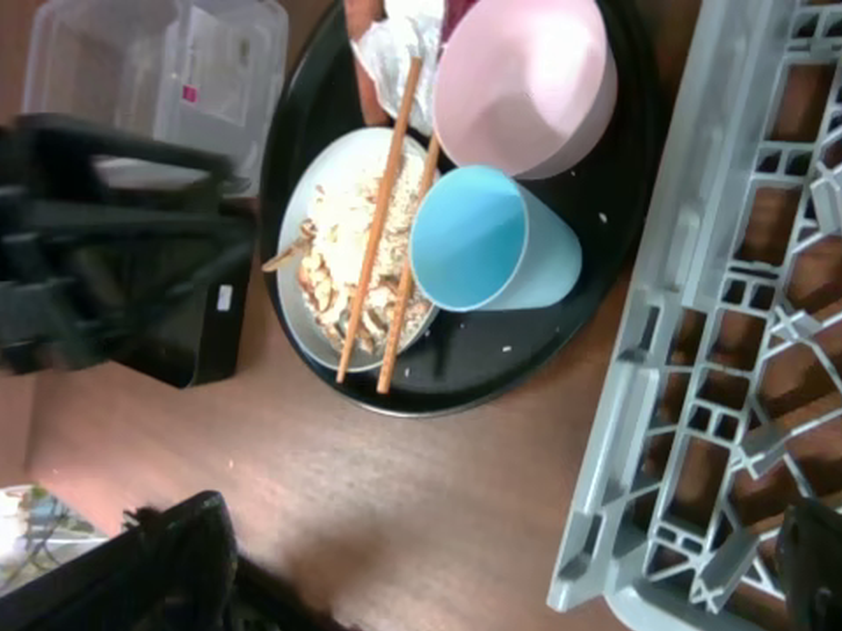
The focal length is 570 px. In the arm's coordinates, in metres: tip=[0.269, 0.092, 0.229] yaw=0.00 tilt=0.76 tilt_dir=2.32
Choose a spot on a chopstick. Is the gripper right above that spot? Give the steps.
Chopstick: pixel (415, 67)
Going straight down, the gripper lands at: (745, 425)
Error right in the image ~ -0.210 m
Error up in the image ~ 0.244 m
Image right, in the arm's axes = (cos(yaw), sin(yaw)) = (cos(0.00), sin(0.00)) = (1.000, 0.000)
Image up, in the arm's axes = (-sin(yaw), cos(yaw)) = (0.000, 1.000)
Move = error right * image right + error up * image up = -0.210 * (1.000, 0.000) + 0.244 * (0.000, 1.000) = (-0.210, 0.244) m
New position = tip + move = (0.269, 0.092) + (-0.210, 0.244) = (0.059, 0.336) m
Distance to move = sqrt((-0.210)**2 + 0.244**2) = 0.322 m
Lined up (within 0.02 m)? 0.322 >= 0.02, so no
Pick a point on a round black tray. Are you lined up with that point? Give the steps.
Round black tray: pixel (486, 350)
Going straight down, the gripper lands at: (745, 425)
Error right in the image ~ -0.165 m
Error up in the image ~ 0.040 m
Image right, in the arm's axes = (cos(yaw), sin(yaw)) = (cos(0.00), sin(0.00)) = (1.000, 0.000)
Image up, in the arm's axes = (-sin(yaw), cos(yaw)) = (0.000, 1.000)
Move = error right * image right + error up * image up = -0.165 * (1.000, 0.000) + 0.040 * (0.000, 1.000) = (-0.165, 0.040) m
New position = tip + move = (0.269, 0.092) + (-0.165, 0.040) = (0.104, 0.132) m
Distance to move = sqrt((-0.165)**2 + 0.040**2) = 0.170 m
Lined up (within 0.02 m)? 0.170 >= 0.02, so no
